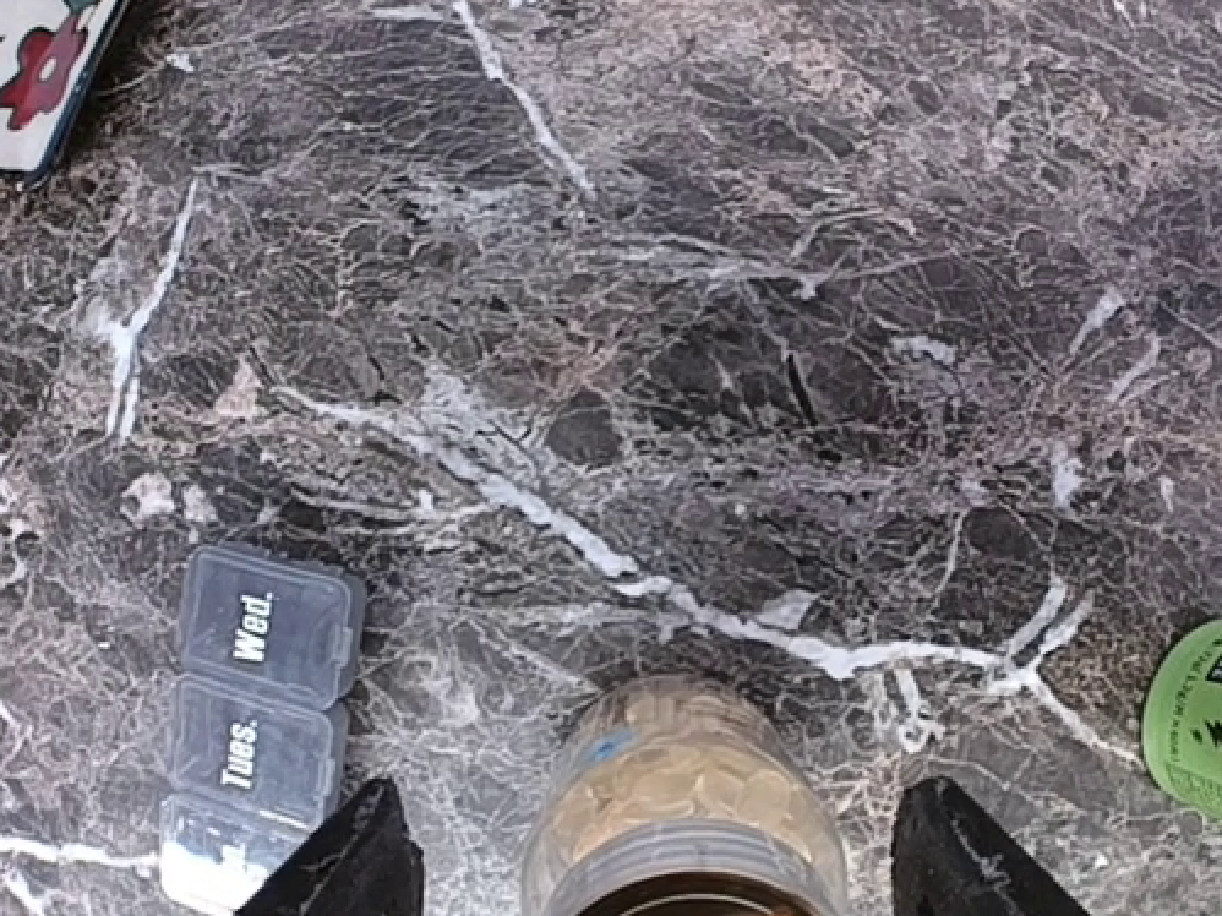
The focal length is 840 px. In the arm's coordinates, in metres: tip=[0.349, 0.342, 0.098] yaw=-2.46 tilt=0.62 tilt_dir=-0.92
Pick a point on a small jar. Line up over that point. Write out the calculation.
Small jar: pixel (682, 826)
Spot straight below the gripper: (658, 827)
Error right in the picture ≈ 0.002 m
Error up in the picture ≈ 0.000 m
Picture right, in the arm's axes = (cos(yaw), sin(yaw)) = (cos(-2.46), sin(-2.46)) = (-0.777, -0.630)
Picture up, in the arm's axes = (-sin(yaw), cos(yaw)) = (0.630, -0.777)
Move = error right × picture right + error up × picture up = 0.002 × (-0.777, -0.630) + 0.000 × (0.630, -0.777) = (-0.002, -0.001) m
Target = tip + move = (0.349, 0.342) + (-0.002, -0.001) = (0.347, 0.341) m
Distance to move = √((-0.002)² + (-0.001)²) = 0.002 m
Lined up before moving (within 0.02 m)? 0.002 < 0.02, so yes
